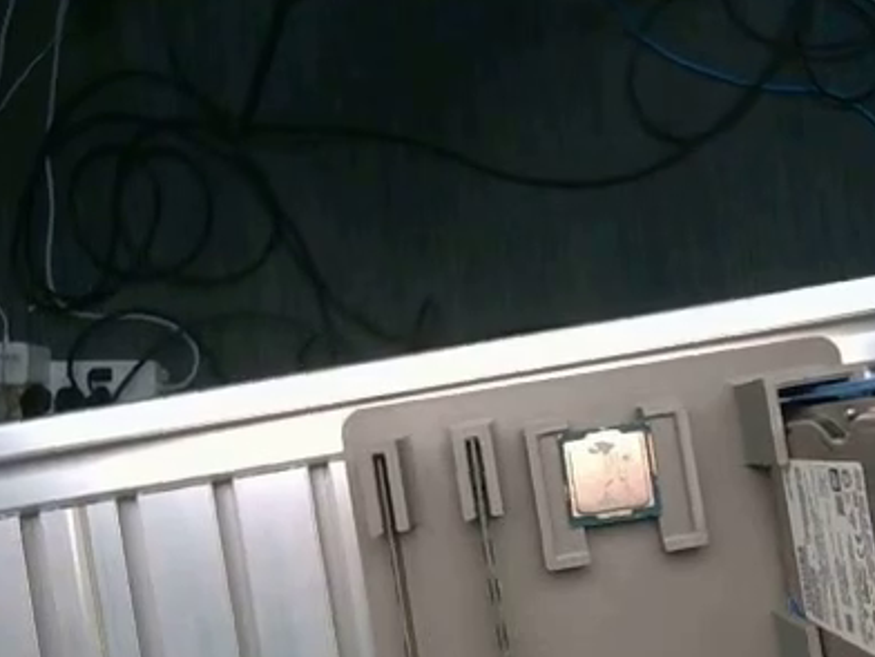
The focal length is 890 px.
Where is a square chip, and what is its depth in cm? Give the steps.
Location: (612, 488)
Endpoints: (604, 430), (616, 521)
Size in pixels = sqrt((616 - 604)**2 + (521 - 430)**2) = 92 px
Real size ~ 3.6 cm
Distance = focal length * real size / size in pixels = 890 * 3.6 / 92 = 34.8 cm
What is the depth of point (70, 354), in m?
1.168
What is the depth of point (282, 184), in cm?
118.0
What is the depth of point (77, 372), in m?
1.167
